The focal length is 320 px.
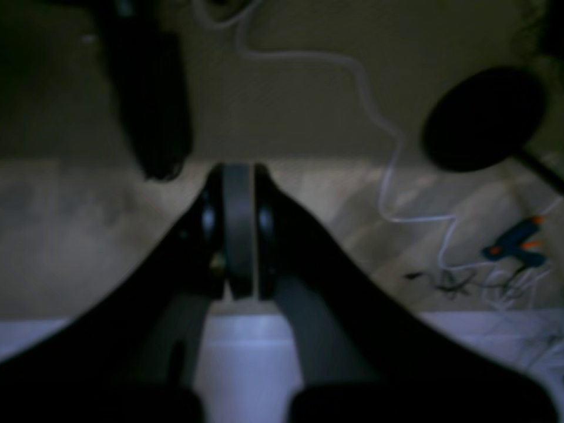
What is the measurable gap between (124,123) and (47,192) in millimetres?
203

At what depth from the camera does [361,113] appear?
0.492m

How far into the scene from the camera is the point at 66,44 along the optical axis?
1.239 feet

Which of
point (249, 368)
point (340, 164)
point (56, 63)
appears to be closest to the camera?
point (56, 63)

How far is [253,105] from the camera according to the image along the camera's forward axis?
18.01 inches

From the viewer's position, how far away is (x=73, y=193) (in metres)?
0.516

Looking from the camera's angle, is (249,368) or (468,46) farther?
(249,368)

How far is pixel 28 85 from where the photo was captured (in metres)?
0.401

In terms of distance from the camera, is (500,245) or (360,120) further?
(500,245)

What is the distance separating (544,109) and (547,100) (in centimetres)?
1.5

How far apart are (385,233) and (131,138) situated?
49.9 cm

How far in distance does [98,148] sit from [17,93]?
4.78 inches

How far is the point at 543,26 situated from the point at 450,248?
0.418 m

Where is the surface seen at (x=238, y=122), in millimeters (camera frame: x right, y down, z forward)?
(-65, -131, 470)

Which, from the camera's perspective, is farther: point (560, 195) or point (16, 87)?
point (560, 195)

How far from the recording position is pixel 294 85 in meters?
0.447

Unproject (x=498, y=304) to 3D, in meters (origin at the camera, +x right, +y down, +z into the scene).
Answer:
(0.549, 0.237, 0.877)

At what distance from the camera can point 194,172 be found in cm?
52.0

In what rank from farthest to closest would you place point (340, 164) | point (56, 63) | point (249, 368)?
point (249, 368) → point (340, 164) → point (56, 63)

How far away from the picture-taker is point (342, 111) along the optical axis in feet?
1.591

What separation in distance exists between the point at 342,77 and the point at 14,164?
1.691ft

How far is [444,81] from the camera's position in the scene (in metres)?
0.475

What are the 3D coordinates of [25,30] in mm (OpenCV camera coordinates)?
(-314, -222, 362)
